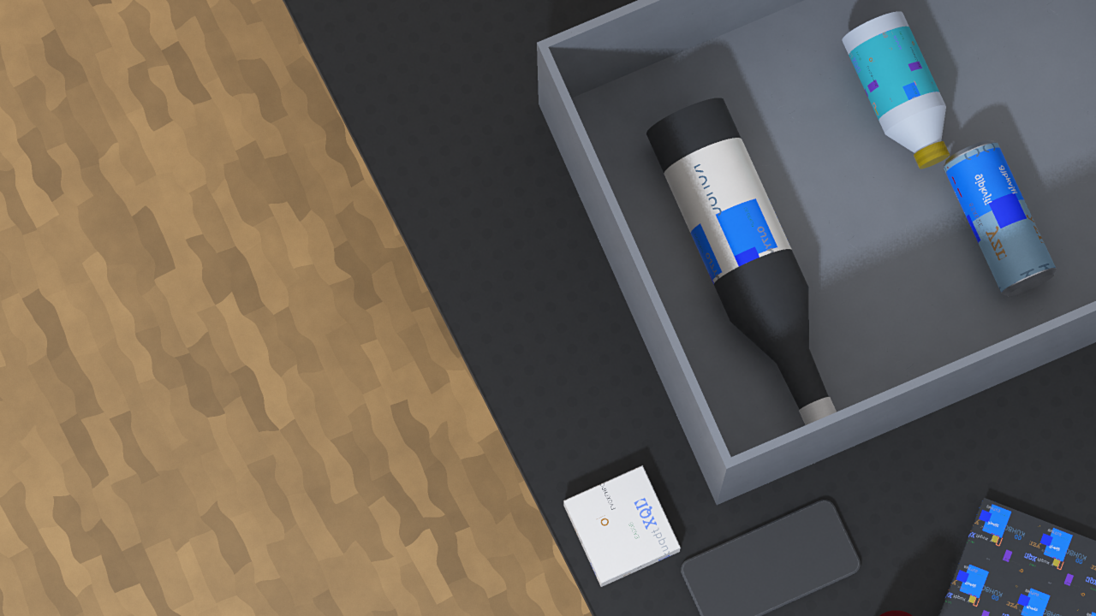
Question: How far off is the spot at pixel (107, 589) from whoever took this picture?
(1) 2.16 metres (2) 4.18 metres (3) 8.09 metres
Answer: 2

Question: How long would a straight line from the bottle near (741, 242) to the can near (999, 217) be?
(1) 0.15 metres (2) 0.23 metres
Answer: 2

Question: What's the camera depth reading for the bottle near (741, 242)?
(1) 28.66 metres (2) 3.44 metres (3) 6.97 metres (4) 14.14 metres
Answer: 2

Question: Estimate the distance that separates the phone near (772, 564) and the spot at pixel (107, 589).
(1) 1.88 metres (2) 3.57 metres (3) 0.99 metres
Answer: 3

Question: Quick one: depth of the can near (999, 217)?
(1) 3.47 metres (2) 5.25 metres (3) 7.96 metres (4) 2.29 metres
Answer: 1

